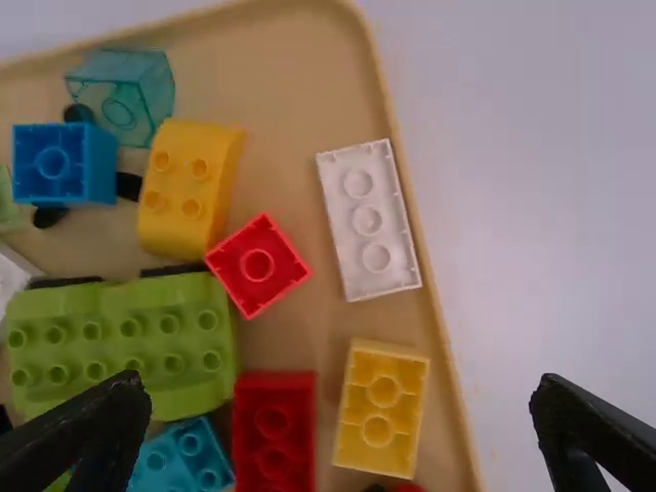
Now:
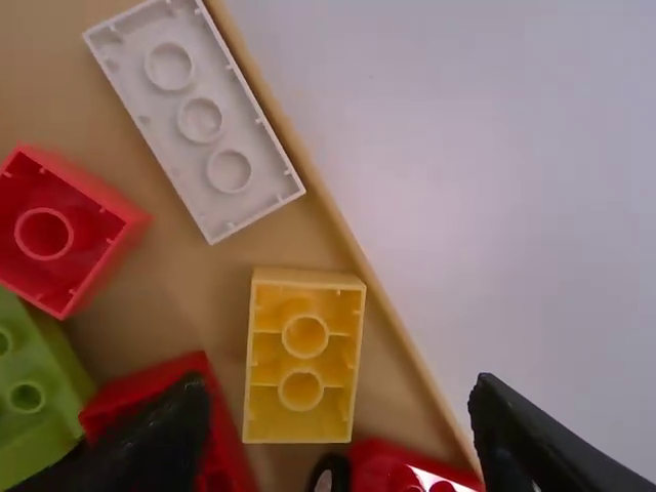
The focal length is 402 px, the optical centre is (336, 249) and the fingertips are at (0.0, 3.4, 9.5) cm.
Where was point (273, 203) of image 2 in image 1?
[397, 287]
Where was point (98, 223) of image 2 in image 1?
[289, 269]
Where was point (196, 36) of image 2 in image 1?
[380, 170]
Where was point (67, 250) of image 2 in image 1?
[266, 279]
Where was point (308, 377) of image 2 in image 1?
[383, 423]
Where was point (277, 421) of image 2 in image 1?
[357, 453]
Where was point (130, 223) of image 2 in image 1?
[308, 274]
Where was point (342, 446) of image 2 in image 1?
[395, 481]
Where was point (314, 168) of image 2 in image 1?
[431, 271]
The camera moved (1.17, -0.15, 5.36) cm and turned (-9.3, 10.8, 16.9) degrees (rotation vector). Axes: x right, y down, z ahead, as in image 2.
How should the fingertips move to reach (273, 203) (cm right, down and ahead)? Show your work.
Same point in image 1: (397, 287)
Lens distortion: small
With the camera's turn undone = (397, 287) rotated by (9.3, -10.8, -16.9) degrees = (320, 214)
Shift in x = 320 - 273 = 47 px
Pixels from centre = 320 - 336 = -16 px
Depth = (focal length × move right - pixels from centre × move ahead) / shift = (402 × 1.17 - (-16) × 5.36) / 47 = (470.34 - (-85.76)) / 47 = 556.1 / 47 = 11.8 cm
Right of the camera = (x - centre x) × depth / focal length = (273 - 336) × 11.8 / 402 = -1.8 cm
Down from the camera = (y - centre y) × depth / focal length = (203 - 249) × 11.8 / 402 = -1.4 cm
From the fingertips = (right, down, depth) - fingertips = (-1.8, -1.4, 11.8) - (0.0, 3.4, 9.5) = (-1.8, -4.8, 2.3) cm
Would the fingertips close on that exact spot? no
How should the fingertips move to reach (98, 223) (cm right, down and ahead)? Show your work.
Same point in image 1: (289, 269)
Lens distortion: small
With the camera's turn undone = (289, 269) rotated by (9.3, -10.8, -16.9) degrees = (209, 229)
Shift in x = 209 - 98 = 111 px
Pixels from centre = 209 - 336 = -127 px
Depth = (focal length × move right - pixels from centre × move ahead) / shift = (402 × 1.17 - (-127) × 5.36) / 111 = (470.34 - (-680.72)) / 111 = 1151.06 / 111 = 10.4 cm
Right of the camera = (x - centre x) × depth / focal length = (98 - 336) × 10.4 / 402 = -6.2 cm
Down from the camera = (y - centre y) × depth / focal length = (223 - 249) × 10.4 / 402 = -0.7 cm
From the fingertips = (right, down, depth) - fingertips = (-6.2, -0.7, 10.4) - (0.0, 3.4, 9.5) = (-6.2, -4.1, 0.9) cm
Would the fingertips close on that exact spot? no
